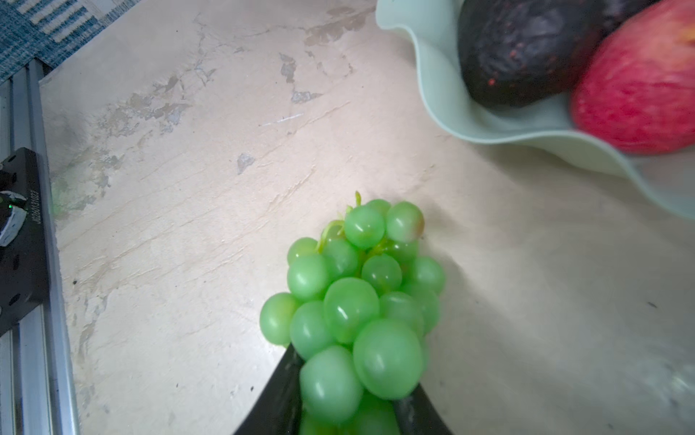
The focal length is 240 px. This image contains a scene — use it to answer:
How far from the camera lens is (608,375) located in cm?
10.3

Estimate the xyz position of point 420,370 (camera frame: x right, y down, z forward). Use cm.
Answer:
(2.0, 3.8, 6.3)

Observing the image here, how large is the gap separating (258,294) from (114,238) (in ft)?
0.490

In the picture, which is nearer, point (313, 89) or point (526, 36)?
point (526, 36)

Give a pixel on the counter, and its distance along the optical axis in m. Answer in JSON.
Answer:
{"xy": [188, 189], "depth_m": 0.202}

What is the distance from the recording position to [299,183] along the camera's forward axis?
0.177 m

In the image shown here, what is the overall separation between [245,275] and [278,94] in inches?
5.80

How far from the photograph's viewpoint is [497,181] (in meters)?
0.142

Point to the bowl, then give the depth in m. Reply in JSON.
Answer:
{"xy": [433, 82], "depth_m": 0.106}

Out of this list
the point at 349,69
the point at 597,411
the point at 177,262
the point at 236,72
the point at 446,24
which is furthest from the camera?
the point at 236,72

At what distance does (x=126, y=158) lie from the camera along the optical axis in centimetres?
23.8

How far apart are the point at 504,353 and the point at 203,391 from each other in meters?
0.164

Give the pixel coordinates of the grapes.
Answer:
(349, 308)

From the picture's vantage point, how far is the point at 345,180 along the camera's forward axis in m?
0.169

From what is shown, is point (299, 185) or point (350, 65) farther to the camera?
point (350, 65)

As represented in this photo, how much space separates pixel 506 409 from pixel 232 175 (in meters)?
0.213

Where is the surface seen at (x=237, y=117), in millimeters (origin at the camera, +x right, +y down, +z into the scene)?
(-95, -81, 218)

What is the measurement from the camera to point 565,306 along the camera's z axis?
0.114m

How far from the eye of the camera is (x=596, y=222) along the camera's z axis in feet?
0.401

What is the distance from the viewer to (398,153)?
166 mm
